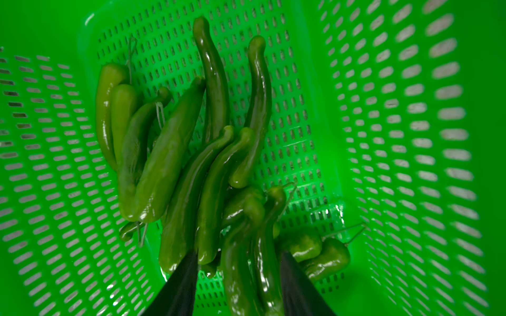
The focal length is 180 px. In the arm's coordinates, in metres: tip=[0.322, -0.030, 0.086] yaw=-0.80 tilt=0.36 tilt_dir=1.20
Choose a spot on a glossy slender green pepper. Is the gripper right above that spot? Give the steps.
Glossy slender green pepper: pixel (209, 212)
Where the gripper would land: (252, 226)
Error right in the picture ≈ -0.030 m
Error up in the picture ≈ 0.011 m
Picture right, in the arm's axes = (cos(yaw), sin(yaw)) = (cos(-0.80), sin(-0.80)) = (0.697, -0.717)
Picture up, in the arm's axes = (-sin(yaw), cos(yaw)) = (0.717, 0.697)
Move = error right · picture right + error up · picture up = -0.030 · (0.697, -0.717) + 0.011 · (0.717, 0.697) = (-0.013, 0.029) m
New position = tip + move = (0.322, -0.030) + (-0.013, 0.029) = (0.309, -0.001) m
Distance to move = √((-0.013)² + 0.029²) = 0.032 m
Lined up (within 0.02 m)? 0.032 ≥ 0.02, so no
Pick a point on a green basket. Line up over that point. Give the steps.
Green basket: pixel (385, 136)
Where the gripper would land: (252, 226)
Error right in the picture ≈ 0.073 m
Error up in the picture ≈ 0.061 m
Picture right, in the arm's axes = (cos(yaw), sin(yaw)) = (cos(-0.80), sin(-0.80)) = (0.697, -0.717)
Picture up, in the arm's axes = (-sin(yaw), cos(yaw)) = (0.717, 0.697)
Move = error right · picture right + error up · picture up = 0.073 · (0.697, -0.717) + 0.061 · (0.717, 0.697) = (0.095, -0.010) m
New position = tip + move = (0.322, -0.030) + (0.095, -0.010) = (0.417, -0.040) m
Distance to move = √(0.095² + (-0.010)²) = 0.096 m
Lined up before the move (within 0.02 m)? 0.096 ≥ 0.02, so no
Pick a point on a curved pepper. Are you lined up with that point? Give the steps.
Curved pepper: pixel (115, 76)
Where the gripper would land: (252, 226)
Error right in the picture ≈ -0.115 m
Error up in the picture ≈ 0.104 m
Picture right, in the arm's axes = (cos(yaw), sin(yaw)) = (cos(-0.80), sin(-0.80)) = (0.697, -0.717)
Picture up, in the arm's axes = (-sin(yaw), cos(yaw)) = (0.717, 0.697)
Move = error right · picture right + error up · picture up = -0.115 · (0.697, -0.717) + 0.104 · (0.717, 0.697) = (-0.006, 0.155) m
New position = tip + move = (0.322, -0.030) + (-0.006, 0.155) = (0.316, 0.125) m
Distance to move = √((-0.006)² + 0.155²) = 0.155 m
Lined up (within 0.02 m)? 0.155 ≥ 0.02, so no
